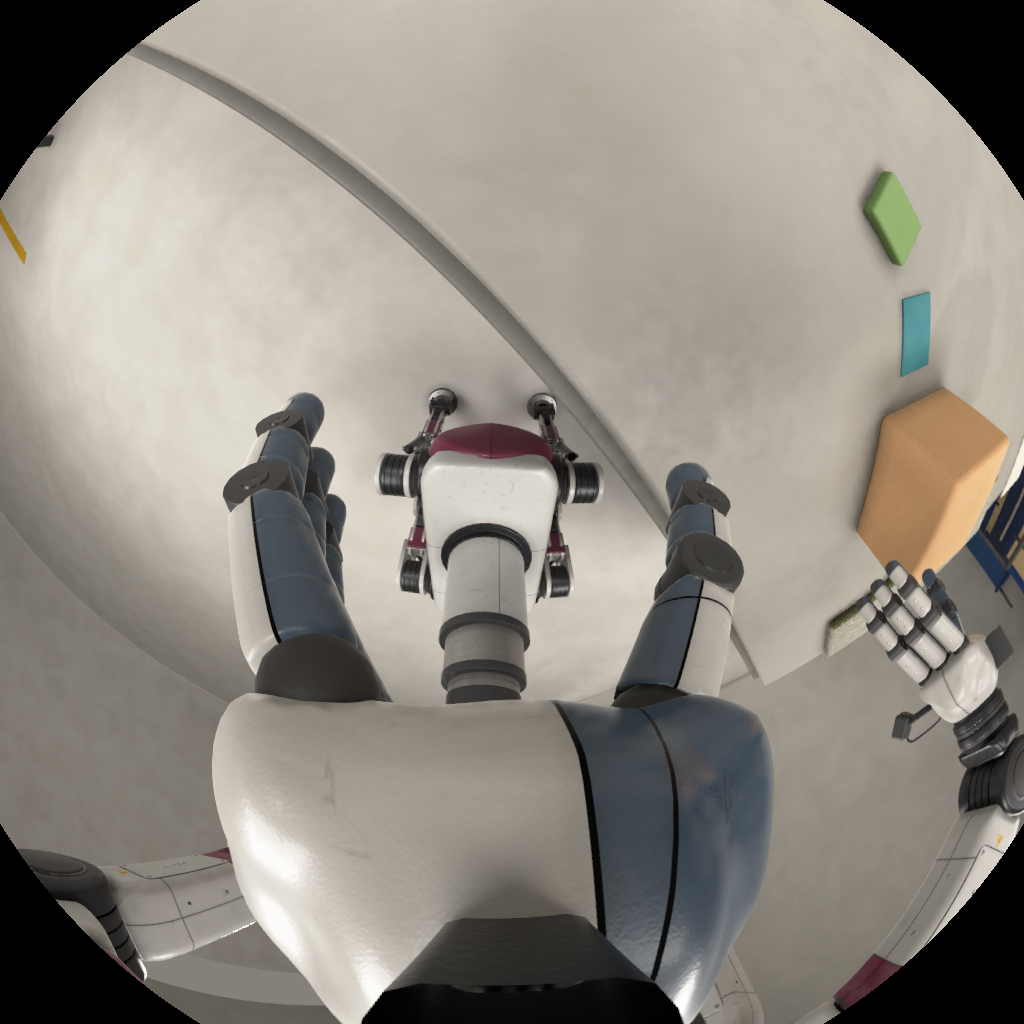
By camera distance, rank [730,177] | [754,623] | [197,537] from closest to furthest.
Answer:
[730,177]
[754,623]
[197,537]

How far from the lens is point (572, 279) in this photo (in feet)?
0.84

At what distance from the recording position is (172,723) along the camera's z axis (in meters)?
2.70

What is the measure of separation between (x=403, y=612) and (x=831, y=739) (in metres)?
3.74

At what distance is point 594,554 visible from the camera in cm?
160.1

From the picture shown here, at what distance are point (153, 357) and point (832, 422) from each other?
2.02 m

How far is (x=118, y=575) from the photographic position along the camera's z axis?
68.98 inches

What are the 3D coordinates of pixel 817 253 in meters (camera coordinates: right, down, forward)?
(0.314, -0.265, 0.205)

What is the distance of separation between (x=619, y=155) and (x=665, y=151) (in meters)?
0.04

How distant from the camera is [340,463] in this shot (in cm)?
125.0

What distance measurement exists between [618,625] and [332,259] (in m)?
2.20

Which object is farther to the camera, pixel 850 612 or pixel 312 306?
pixel 312 306

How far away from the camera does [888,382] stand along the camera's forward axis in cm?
28.3

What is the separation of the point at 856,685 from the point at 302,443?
4.04 metres

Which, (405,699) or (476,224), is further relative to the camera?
(405,699)

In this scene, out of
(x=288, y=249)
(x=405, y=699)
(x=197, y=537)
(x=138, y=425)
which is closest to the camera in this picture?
(x=288, y=249)

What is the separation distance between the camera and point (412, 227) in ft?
0.82

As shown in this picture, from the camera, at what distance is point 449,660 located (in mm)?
540

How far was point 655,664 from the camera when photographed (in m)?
0.07

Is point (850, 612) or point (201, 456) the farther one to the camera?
point (201, 456)

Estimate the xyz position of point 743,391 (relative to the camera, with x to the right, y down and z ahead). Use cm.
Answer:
(24.7, -12.9, 31.6)

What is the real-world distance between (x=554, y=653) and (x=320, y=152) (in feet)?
7.90

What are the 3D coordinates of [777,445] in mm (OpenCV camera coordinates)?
(328, -82, 358)
